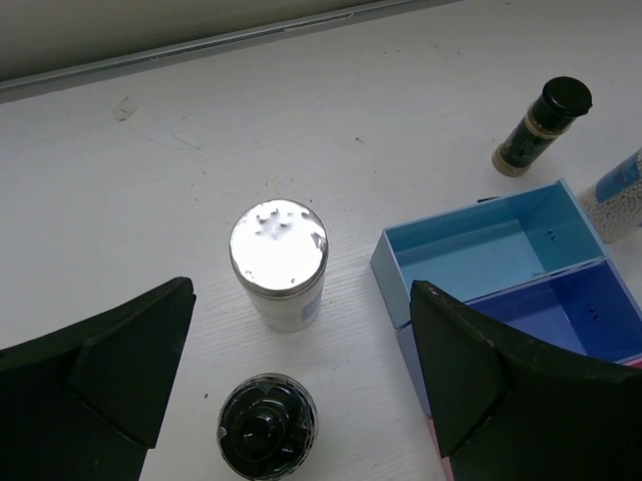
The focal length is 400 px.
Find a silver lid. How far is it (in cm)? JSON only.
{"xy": [277, 239], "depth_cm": 22.7}
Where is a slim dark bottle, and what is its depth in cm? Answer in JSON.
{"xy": [565, 100], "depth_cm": 32.9}
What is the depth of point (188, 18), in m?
0.484
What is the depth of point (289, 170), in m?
0.417
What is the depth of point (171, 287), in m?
0.132
